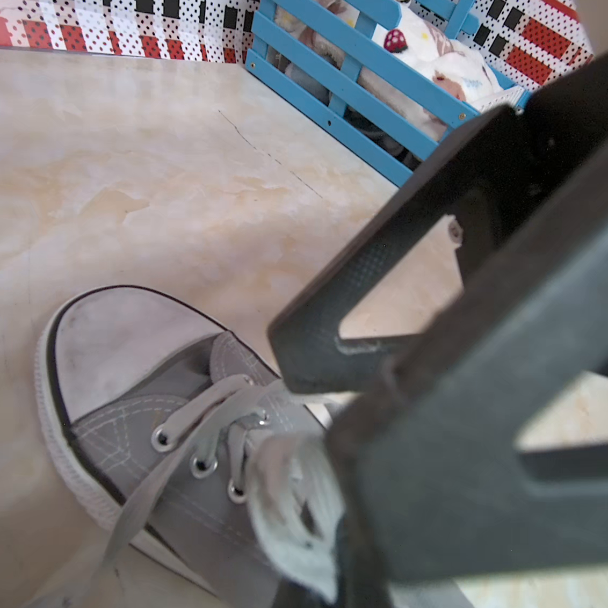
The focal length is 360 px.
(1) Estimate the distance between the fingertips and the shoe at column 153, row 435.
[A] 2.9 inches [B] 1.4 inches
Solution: A
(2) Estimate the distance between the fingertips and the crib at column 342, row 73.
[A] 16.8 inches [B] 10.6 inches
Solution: A
